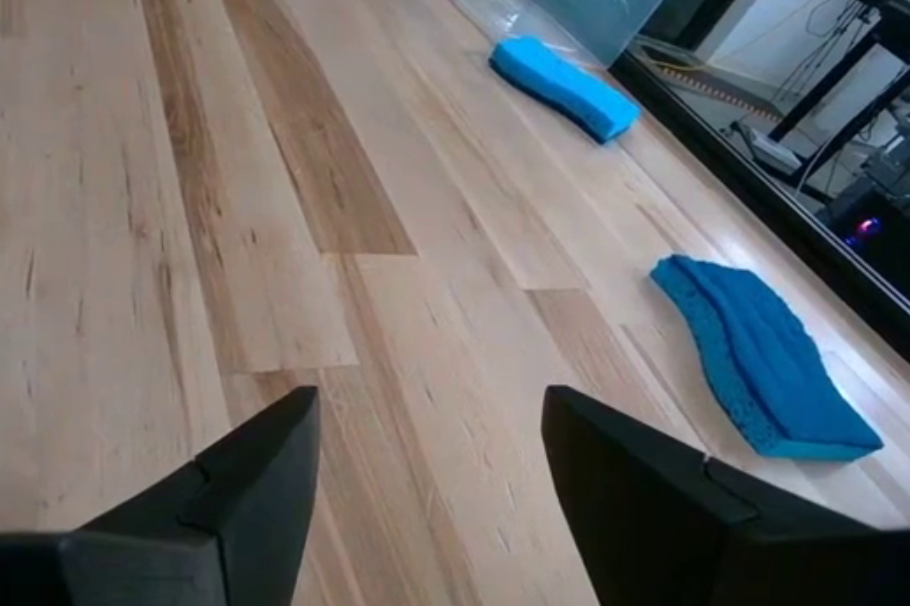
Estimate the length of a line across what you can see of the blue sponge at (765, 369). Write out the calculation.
Physical size ~ 10.7 cm
Endpoints: (688, 257), (826, 458)
Size in pixels = sqrt((826 - 688)**2 + (458 - 257)**2) = 244 px
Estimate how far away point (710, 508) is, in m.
0.061
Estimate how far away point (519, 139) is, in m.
0.344
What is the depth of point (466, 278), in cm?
23.0
